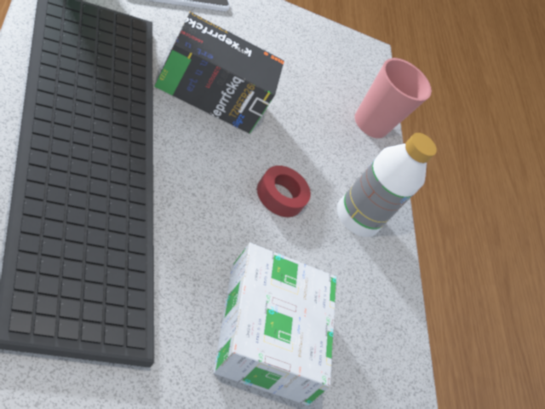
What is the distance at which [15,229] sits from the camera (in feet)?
2.233

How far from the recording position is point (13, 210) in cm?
69.1

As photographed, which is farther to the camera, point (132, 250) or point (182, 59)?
point (182, 59)

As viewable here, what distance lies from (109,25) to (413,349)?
0.481 metres

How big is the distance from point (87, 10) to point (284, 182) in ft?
0.950

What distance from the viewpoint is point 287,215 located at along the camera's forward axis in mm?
853

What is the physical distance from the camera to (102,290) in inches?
26.80

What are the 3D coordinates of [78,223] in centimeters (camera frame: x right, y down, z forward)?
(-17.2, 1.7, 71.0)

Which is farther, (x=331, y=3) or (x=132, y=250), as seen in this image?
(x=331, y=3)

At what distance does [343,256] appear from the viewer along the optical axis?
2.825 feet

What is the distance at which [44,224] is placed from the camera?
69.3cm

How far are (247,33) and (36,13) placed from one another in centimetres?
27.6

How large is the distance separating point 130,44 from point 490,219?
1.511 metres

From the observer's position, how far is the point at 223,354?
0.694m

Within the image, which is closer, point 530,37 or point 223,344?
point 223,344

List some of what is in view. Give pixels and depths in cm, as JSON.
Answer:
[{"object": "bottle", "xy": [386, 186], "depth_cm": 83.4}]

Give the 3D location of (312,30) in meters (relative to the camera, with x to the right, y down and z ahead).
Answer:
(0.055, -0.238, 1.092)

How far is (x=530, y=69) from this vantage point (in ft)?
9.217
